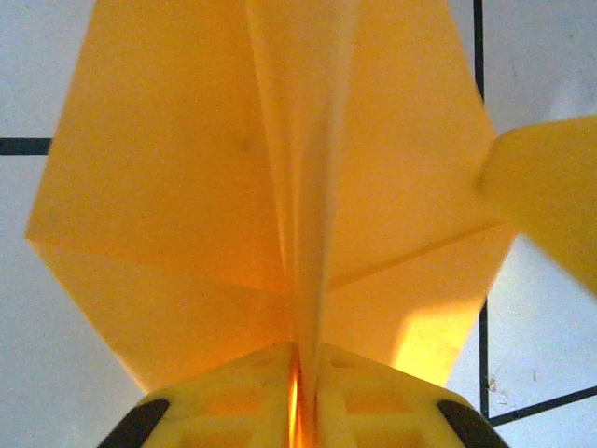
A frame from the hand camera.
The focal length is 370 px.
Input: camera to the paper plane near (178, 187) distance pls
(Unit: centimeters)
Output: Somewhere near 9.7 cm.
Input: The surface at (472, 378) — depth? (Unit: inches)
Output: Estimated at 5.2 in.
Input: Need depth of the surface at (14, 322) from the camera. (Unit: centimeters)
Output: The depth is 8.6 cm.
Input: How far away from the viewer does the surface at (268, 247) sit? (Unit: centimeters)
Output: Roughly 10.5 cm.
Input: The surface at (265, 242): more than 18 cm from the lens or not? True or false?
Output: False.
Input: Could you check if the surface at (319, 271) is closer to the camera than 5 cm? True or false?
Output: False.
